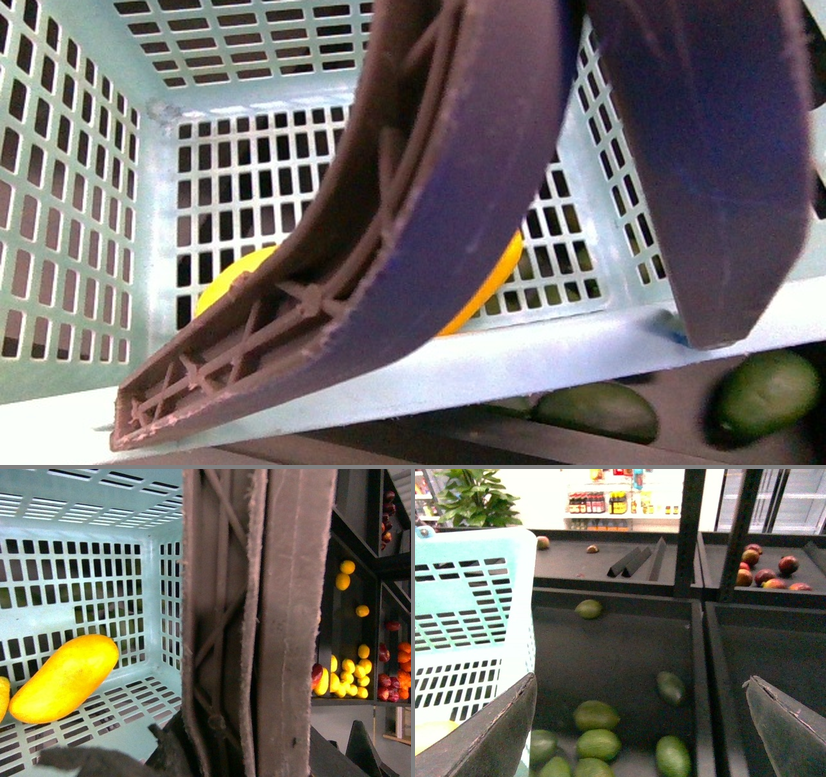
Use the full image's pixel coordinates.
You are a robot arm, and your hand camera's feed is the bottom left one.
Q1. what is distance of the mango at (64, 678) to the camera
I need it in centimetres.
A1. 25.7 cm

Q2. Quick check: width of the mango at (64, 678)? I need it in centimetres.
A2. 5.7 cm

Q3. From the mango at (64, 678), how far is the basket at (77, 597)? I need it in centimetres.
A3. 9.6 cm

